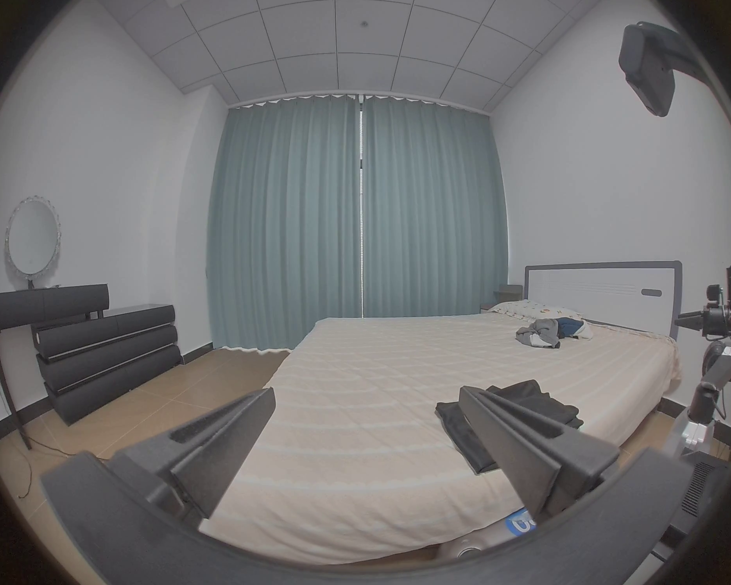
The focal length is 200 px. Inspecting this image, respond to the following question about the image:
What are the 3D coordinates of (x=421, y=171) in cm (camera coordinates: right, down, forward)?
(58.9, -127.8, 192.0)

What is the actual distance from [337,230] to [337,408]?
171.3 cm

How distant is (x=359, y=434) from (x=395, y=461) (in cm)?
9.9

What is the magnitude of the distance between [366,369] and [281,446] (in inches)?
16.31

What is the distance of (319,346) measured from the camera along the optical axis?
94.7cm

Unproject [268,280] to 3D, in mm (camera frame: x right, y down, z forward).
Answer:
(-963, -123, 1904)

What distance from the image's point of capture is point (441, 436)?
0.348m

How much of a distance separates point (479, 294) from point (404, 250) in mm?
989

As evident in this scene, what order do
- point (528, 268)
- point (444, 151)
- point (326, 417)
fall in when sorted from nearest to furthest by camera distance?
1. point (326, 417)
2. point (528, 268)
3. point (444, 151)

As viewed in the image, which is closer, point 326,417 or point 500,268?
point 326,417

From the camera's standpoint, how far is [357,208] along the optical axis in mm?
1903

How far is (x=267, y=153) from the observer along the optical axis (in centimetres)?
178.8

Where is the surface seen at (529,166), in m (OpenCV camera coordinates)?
(1.688, -1.302, 1.523)

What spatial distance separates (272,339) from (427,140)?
2.746 m

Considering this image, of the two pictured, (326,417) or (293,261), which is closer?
(326,417)

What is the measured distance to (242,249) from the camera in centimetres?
186.2

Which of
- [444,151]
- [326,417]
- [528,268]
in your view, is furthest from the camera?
[444,151]

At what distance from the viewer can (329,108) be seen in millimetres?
1787

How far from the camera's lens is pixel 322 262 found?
192.9 cm

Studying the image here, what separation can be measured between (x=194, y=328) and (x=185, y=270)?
57.2 cm

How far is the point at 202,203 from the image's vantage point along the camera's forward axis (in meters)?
1.647

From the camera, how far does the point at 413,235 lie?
6.423 feet

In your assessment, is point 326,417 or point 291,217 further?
point 291,217
